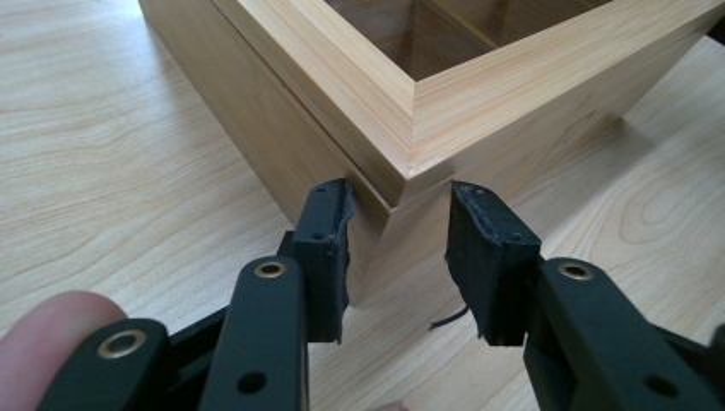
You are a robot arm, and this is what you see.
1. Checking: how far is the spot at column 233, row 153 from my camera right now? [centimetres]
~18.9 centimetres
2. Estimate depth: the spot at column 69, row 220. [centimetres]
~15.9 centimetres
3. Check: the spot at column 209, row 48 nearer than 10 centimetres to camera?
no
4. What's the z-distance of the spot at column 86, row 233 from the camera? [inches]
~6.2 inches
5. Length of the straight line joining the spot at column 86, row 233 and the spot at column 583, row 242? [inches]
~9.3 inches
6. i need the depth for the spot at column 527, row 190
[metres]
~0.204 metres
